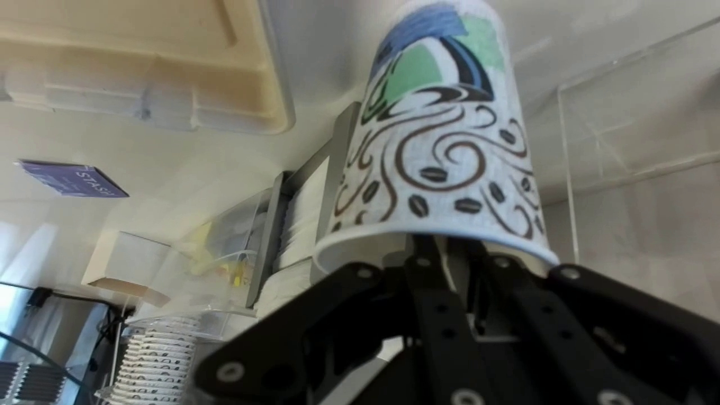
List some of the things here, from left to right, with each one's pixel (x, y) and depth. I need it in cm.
1. purple tea packet: [68, 179]; 40.3 cm
2. white cardboard box: [120, 261]; 56.0 cm
3. stack of paper cups: [156, 365]; 68.1 cm
4. beige plastic container: [174, 64]; 22.8 cm
5. clear plastic container: [207, 274]; 42.7 cm
6. clear plastic container: [641, 133]; 24.3 cm

